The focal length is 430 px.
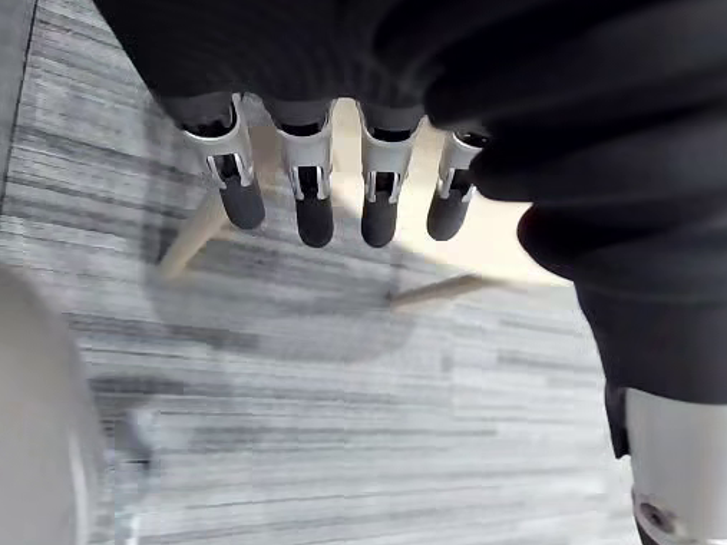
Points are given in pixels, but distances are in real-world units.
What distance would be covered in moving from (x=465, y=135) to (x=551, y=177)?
0.220ft

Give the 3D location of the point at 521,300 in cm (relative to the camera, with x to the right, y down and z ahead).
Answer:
(27.3, 4.8, 72.8)

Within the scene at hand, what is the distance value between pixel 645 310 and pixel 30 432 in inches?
9.69

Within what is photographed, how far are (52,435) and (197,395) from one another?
0.994ft

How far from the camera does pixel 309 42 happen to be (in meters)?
0.067

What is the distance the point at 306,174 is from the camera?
151 millimetres

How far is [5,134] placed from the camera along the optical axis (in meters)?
0.450

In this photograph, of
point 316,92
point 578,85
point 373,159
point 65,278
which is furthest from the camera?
point 65,278

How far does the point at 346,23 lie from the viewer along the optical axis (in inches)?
2.31

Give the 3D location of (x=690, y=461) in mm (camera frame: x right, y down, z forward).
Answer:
(51, 29, 62)

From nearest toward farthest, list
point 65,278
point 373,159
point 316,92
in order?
point 316,92
point 373,159
point 65,278

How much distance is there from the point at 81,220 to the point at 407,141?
0.469 metres

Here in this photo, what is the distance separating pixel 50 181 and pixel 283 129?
0.457 m

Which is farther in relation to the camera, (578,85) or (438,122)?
(438,122)

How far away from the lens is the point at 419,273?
656 mm

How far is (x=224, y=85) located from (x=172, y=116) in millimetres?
27

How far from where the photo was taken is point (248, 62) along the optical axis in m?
0.083

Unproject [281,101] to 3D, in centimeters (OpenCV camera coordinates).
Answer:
(-1.8, -3.8, 10.1)

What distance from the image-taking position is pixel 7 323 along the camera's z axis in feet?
0.727

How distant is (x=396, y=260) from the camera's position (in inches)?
25.33

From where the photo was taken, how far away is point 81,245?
48.4 cm

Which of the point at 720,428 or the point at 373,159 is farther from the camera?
the point at 373,159
